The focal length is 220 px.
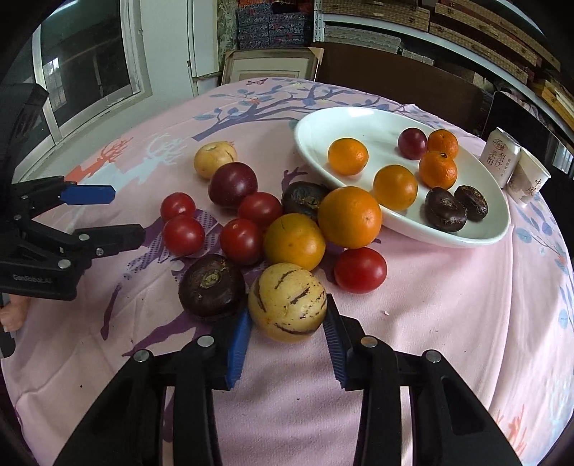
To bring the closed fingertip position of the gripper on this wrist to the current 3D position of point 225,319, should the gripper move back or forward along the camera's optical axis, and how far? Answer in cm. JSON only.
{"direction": "back", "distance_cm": 3.4}

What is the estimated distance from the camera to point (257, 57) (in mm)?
930

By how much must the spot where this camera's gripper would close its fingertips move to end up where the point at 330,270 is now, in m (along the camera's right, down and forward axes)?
(0.027, -0.019, 0.014)

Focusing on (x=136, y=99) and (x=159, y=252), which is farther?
(x=136, y=99)

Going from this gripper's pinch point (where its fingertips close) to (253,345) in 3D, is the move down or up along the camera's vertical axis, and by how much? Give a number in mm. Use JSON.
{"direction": "down", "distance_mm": 20}

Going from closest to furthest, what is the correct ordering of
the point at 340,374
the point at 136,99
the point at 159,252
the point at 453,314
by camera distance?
1. the point at 340,374
2. the point at 453,314
3. the point at 159,252
4. the point at 136,99

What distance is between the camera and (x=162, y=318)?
12.1 cm

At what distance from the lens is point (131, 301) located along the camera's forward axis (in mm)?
126

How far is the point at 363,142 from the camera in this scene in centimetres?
25.0

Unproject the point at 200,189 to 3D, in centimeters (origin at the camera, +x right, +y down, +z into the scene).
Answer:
(-8.5, -5.3, 19.6)

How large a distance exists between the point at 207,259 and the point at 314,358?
0.085 m

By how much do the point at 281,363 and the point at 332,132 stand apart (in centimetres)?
25.5

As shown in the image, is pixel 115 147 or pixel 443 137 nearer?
pixel 443 137

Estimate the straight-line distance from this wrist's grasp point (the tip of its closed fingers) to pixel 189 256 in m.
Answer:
0.081

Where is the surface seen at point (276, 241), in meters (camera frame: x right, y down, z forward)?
(-0.007, -0.002, 0.123)

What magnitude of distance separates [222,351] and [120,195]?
22.9cm

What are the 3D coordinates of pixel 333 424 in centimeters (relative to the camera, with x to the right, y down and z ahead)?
(2.4, 9.5, 8.6)

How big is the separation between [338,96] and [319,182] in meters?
0.340

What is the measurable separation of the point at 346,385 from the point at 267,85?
1.947ft

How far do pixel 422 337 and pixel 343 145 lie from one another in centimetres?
16.3

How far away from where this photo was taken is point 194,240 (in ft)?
0.456

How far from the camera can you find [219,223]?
0.170m

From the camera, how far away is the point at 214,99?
378mm

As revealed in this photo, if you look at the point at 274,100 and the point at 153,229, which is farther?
the point at 274,100

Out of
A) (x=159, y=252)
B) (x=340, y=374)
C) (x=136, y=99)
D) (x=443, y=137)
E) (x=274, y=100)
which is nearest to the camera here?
(x=340, y=374)

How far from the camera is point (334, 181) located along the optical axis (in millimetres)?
145

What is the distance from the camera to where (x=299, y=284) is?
10.1cm
